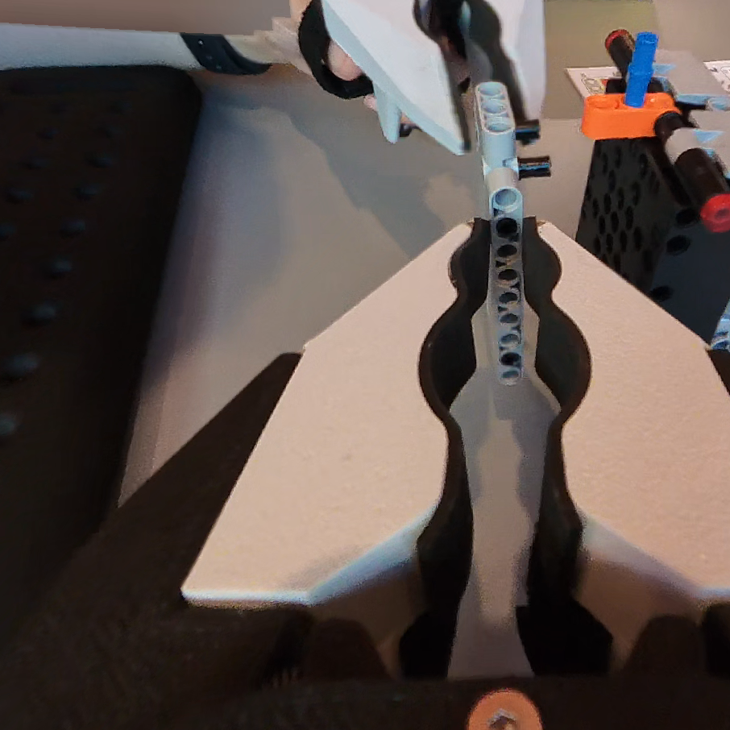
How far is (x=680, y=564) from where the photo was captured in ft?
0.21

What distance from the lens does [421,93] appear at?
0.17m

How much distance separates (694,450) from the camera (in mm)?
74

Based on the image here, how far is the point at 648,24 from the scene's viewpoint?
0.40m

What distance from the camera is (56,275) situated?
0.25m

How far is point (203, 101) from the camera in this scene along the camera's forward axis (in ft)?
1.14

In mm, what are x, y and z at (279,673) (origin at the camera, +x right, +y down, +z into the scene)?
(-6, 28, 67)

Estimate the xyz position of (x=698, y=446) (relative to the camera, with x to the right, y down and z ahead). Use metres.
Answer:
(0.041, 0.010, 0.074)

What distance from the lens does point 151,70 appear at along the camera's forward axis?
34.0cm

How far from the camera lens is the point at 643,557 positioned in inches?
2.56

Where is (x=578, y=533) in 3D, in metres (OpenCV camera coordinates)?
(0.024, 0.018, 0.070)

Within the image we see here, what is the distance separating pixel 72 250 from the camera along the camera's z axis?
0.26 m
